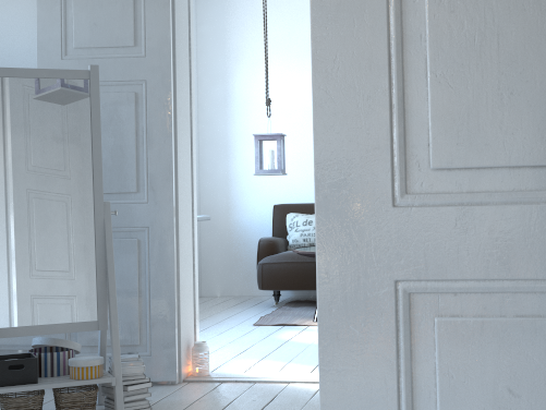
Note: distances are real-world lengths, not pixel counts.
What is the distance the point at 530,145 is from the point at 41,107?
3040 mm

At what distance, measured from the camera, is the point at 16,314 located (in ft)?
13.2

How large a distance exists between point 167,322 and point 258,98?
14.4ft

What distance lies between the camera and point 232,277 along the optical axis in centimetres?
891

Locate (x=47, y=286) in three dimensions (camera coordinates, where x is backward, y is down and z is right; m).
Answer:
(-4.07, 0.33, -0.93)

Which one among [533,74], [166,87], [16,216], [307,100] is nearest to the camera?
[533,74]

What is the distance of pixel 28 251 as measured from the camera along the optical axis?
4053 millimetres

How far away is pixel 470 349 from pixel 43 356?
2936 mm

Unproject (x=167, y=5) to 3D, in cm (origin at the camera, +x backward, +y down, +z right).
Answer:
(-474, -98, -52)

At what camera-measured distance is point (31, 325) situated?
13.2 ft

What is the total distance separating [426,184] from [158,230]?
3374 mm

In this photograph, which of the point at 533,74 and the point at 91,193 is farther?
the point at 91,193

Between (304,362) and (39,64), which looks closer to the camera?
(39,64)

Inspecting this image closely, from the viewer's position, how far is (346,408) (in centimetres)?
150

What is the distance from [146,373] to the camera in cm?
476

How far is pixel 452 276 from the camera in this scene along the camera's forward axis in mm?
1460

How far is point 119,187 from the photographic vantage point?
4760 mm

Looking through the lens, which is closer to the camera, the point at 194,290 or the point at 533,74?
the point at 533,74

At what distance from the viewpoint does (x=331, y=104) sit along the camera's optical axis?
1499 millimetres

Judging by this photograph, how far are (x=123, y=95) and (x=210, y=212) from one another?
423 cm

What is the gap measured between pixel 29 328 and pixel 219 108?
511 centimetres

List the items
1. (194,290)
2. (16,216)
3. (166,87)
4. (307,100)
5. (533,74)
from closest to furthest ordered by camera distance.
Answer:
(533,74), (16,216), (166,87), (194,290), (307,100)

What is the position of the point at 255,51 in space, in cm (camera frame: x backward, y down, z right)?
(-883, -141, -16)
